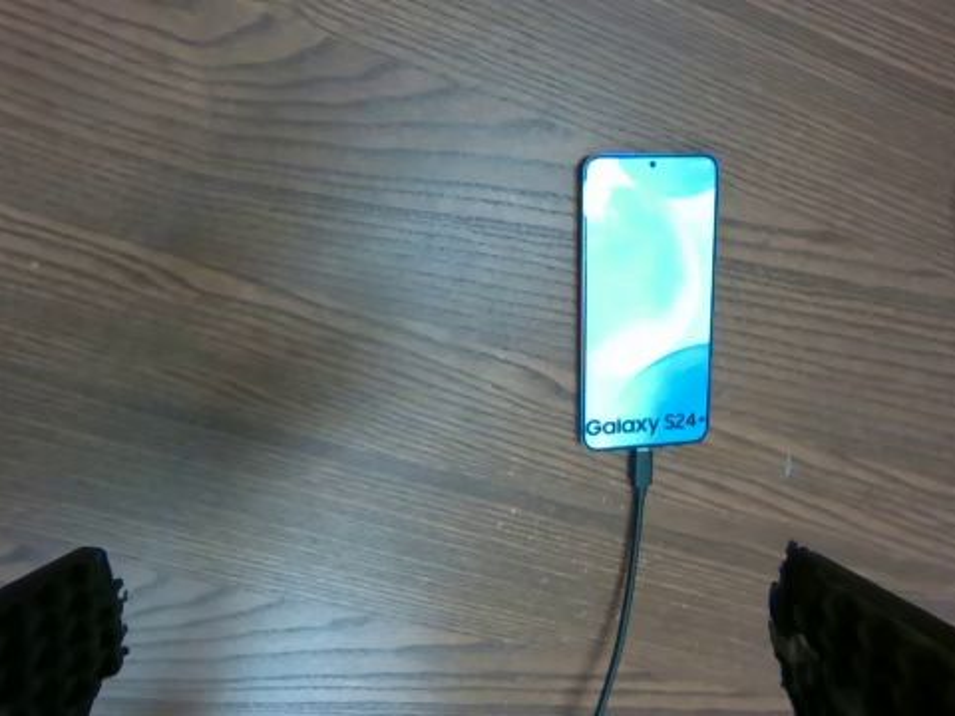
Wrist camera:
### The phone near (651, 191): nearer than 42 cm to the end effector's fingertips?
Yes

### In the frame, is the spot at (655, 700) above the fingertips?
No

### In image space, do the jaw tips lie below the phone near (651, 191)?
Yes

